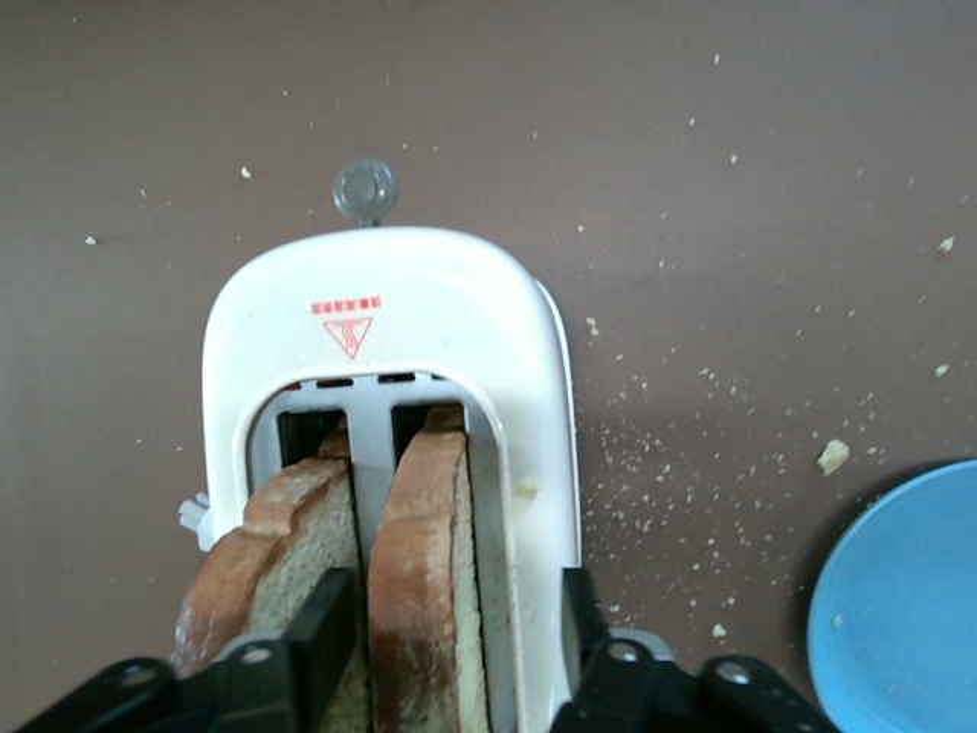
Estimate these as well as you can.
<question>Which ways, and how much each, should the gripper shift so its fingertips land on the blue plate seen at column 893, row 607? A rough figure will do.</question>
<answer>24 centimetres right, 8 centimetres down and 16 centimetres forward.</answer>
<question>Which ways, and how much each, should the gripper shift so its fingertips land on the top bread slice seen at column 422, row 591? A rough figure will do.</question>
<answer>1 centimetre left, 2 centimetres up and 3 centimetres back.</answer>
